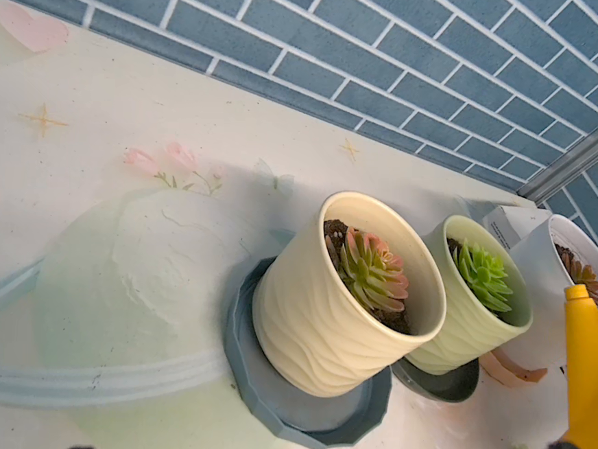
What is the distance between the camera and the spot at (596, 367)? -> ~311 mm
Determine the distance from the spot at (492, 430) to the spot at (33, 95). -> ~465 mm
Distance from the spot at (68, 164) to the spot at (499, 106)? -> ~588 mm
What's the depth to the spot at (499, 106)? -> ~669 mm
Report the depth value at the spot at (287, 130). -> ~511 mm
